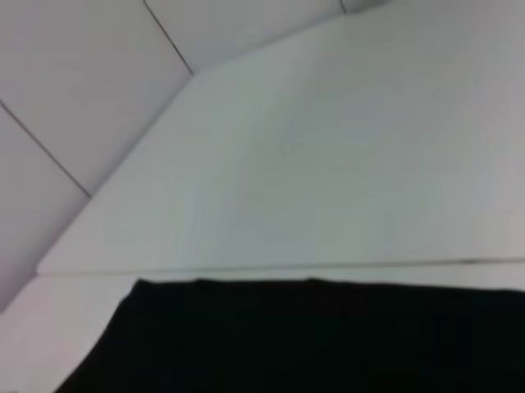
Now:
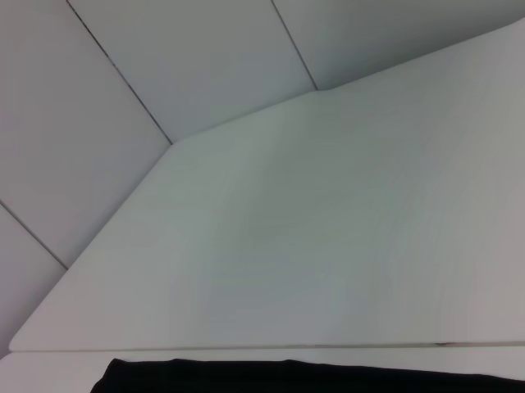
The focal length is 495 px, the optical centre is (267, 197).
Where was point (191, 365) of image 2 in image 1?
[213, 283]
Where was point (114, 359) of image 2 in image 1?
[138, 278]
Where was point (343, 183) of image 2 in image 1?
[369, 109]
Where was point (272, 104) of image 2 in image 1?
[297, 32]
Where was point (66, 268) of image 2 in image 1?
[89, 197]
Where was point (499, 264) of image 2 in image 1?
out of view
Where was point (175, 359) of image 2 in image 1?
[199, 278]
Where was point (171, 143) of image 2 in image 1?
[193, 74]
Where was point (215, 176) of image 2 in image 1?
[237, 106]
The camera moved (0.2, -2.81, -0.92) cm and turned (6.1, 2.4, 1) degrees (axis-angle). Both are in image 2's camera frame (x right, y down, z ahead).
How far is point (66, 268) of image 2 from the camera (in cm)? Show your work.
In image 1: (89, 197)
Lens distortion: small
Corrected for the turn = (89, 197) rotated by (-6.1, -2.4, -1) degrees = (65, 254)
Parallax in y = 254 - 268 = -14 px
Pixels from centre = 254 - 197 = 57 px
Depth = (focal length × move down - pixels from centre × move ahead) / parallax = (495 × (-2.81) - 57 × (-0.92)) / (-14) = (-1390.95 - (-52.44)) / (-14) = -1338.51 / (-14) = 95.6 cm
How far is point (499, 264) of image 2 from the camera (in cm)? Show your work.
In image 1: out of view, so can't triangulate
Depth ≈ 42.6 cm
